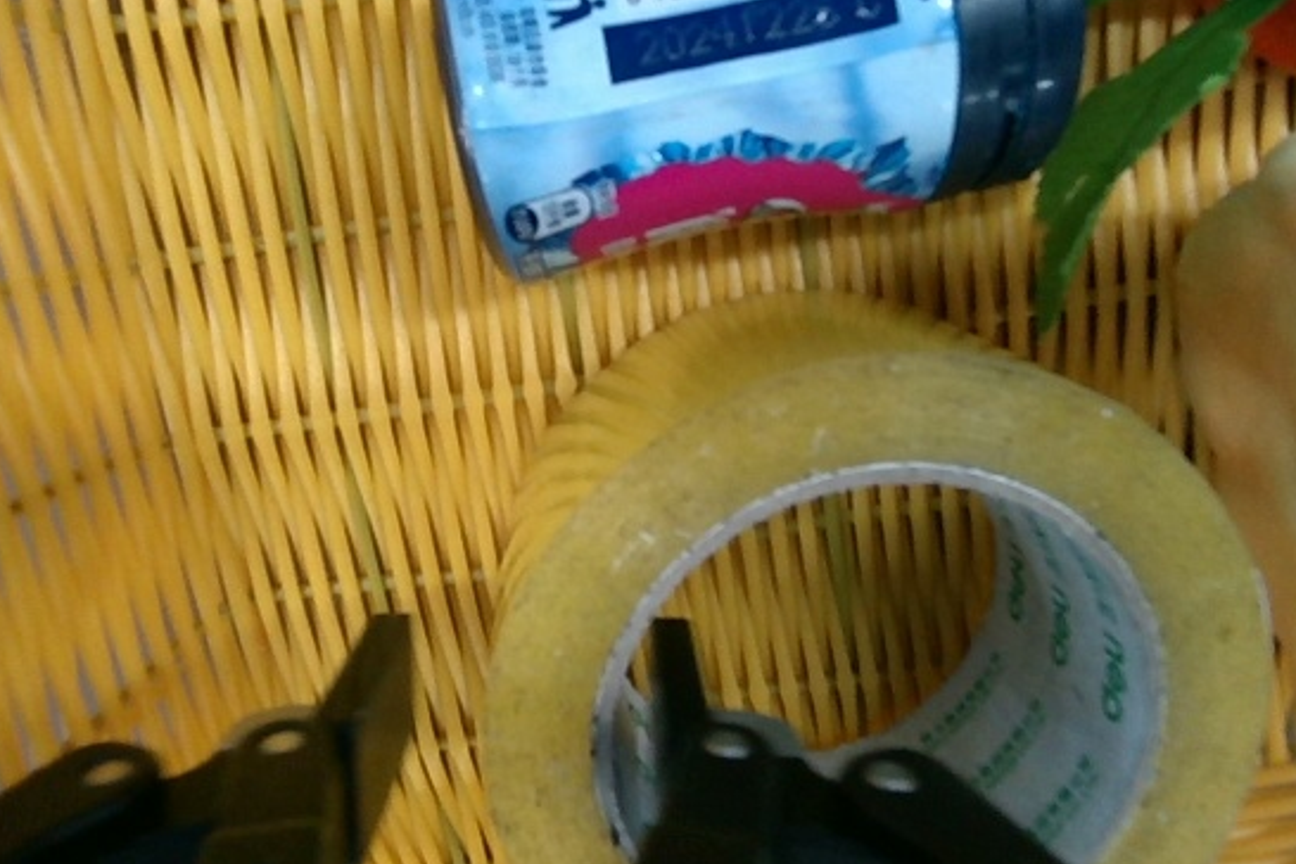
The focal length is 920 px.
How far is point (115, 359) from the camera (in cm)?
15.6
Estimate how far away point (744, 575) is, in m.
0.176
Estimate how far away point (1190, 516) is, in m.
0.122
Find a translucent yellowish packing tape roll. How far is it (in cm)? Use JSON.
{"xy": [900, 452], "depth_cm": 11.8}
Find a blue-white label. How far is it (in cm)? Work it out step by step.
Pixel: (758, 48)
Edges: (453, 114), (955, 17)
Size in the image = sqrt((955 - 453)**2 + (114 - 17)**2) = 511 px
Physical size ~ 6.2 cm
Depth = focal length * physical size / size in the image = 920 * 6.2 / 511 = 11.2 cm
